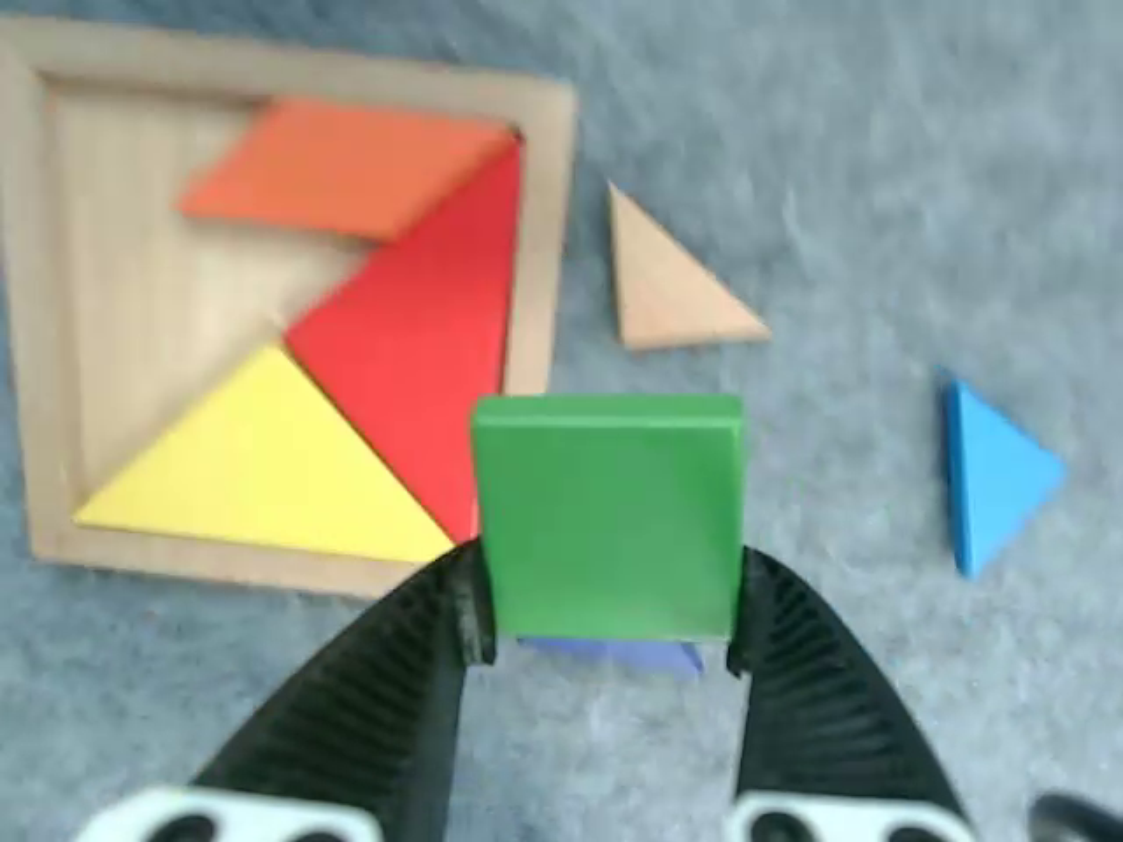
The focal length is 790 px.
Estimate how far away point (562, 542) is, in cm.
10.9
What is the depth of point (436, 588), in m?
0.108
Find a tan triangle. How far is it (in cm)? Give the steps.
Position in the image: (676, 283)
Edge pixels: (619, 336), (692, 258)
Apparent size = sqrt((692 - 619)**2 + (336 - 258)**2) = 107 px
Actual size ~ 2.3 cm
Distance from the camera = focal length * actual size / apparent size = 790 * 2.3 / 107 = 17.0 cm
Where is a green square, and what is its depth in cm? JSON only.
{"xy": [609, 513], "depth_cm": 10.5}
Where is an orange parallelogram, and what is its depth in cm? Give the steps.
Position in the image: (343, 167)
Edge pixels: (340, 233), (355, 104)
Apparent size = sqrt((355 - 340)**2 + (233 - 104)**2) = 130 px
Actual size ~ 2.6 cm
Distance from the camera = focal length * actual size / apparent size = 790 * 2.6 / 130 = 15.8 cm
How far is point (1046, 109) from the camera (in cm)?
17.1
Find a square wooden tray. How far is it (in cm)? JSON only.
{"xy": [546, 246], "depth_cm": 17.2}
